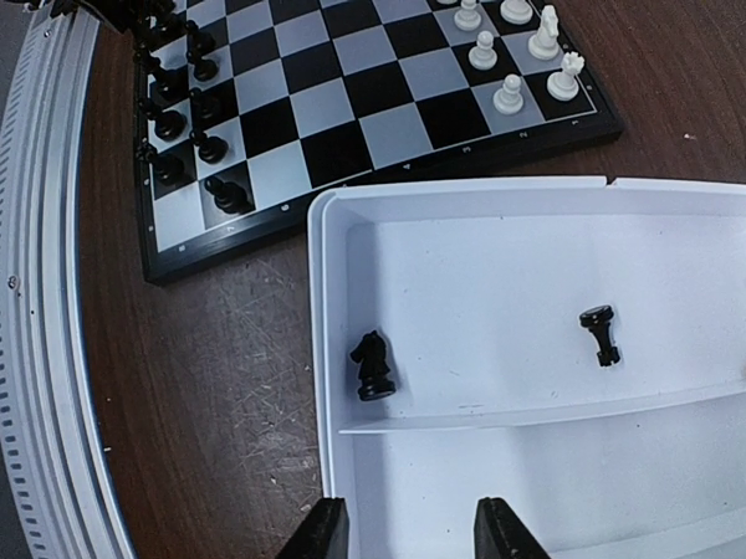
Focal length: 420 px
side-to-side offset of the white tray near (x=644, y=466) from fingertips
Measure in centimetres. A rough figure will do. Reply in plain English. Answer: Lining my fingers up with the white tray near (x=644, y=466) takes a sideways move of 12 cm right.
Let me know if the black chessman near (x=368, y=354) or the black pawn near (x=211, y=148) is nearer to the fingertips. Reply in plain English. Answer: Between the black chessman near (x=368, y=354) and the black pawn near (x=211, y=148), the closer to the fingers is the black chessman.
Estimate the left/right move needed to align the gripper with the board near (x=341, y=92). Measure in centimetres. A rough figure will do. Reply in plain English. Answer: The left/right displacement of the board near (x=341, y=92) relative to the tool tip is 4 cm left.
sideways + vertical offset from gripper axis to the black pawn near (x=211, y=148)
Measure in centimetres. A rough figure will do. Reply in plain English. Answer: The alignment correction needed for the black pawn near (x=211, y=148) in gripper coordinates is 11 cm left and 8 cm up.
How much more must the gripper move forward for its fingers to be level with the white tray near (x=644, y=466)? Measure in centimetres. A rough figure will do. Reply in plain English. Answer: Ignoring sideways offset, the white tray near (x=644, y=466) is ahead of the fingertips along the gripper's axis by 7 cm.
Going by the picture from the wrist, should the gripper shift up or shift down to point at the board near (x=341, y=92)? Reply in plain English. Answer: In the gripper's camera frame, the direction toward the board near (x=341, y=92) is up.
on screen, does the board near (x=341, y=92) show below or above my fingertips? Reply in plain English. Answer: In the picture, the board near (x=341, y=92) is above the fingertips.
